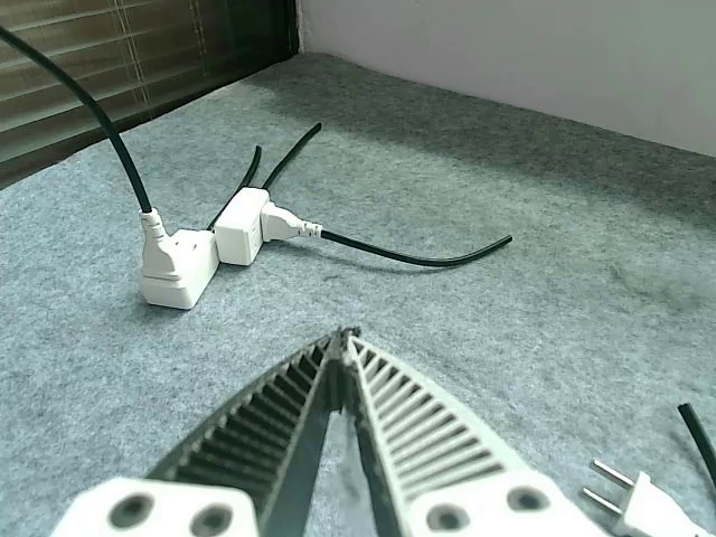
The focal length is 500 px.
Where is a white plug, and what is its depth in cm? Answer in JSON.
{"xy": [180, 263], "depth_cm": 26.9}
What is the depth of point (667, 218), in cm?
33.1
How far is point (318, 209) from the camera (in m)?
0.348
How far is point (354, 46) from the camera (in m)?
0.537
